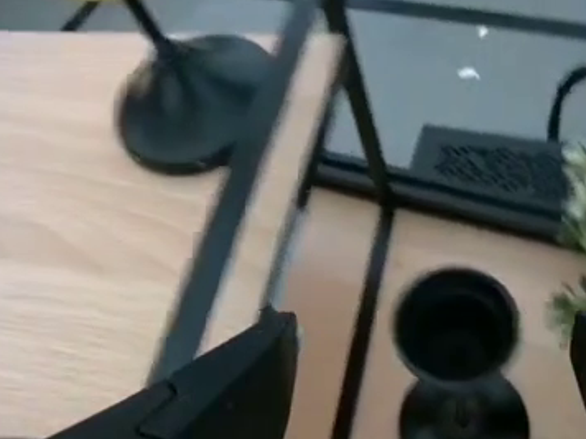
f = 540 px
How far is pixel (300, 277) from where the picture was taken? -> ~342 millimeters
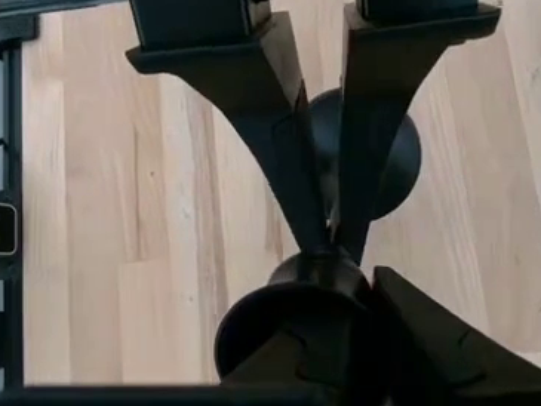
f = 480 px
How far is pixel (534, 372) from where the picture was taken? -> ~59 millimeters
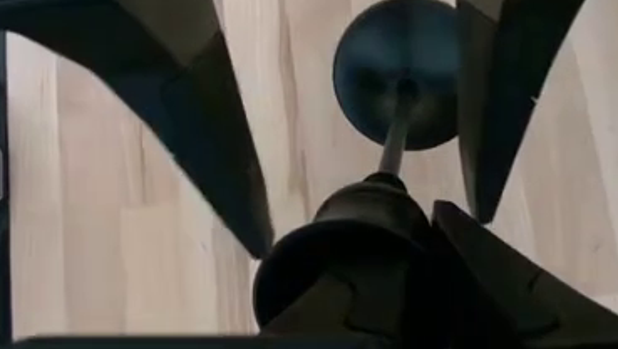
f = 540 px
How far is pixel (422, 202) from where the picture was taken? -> ~350 millimeters
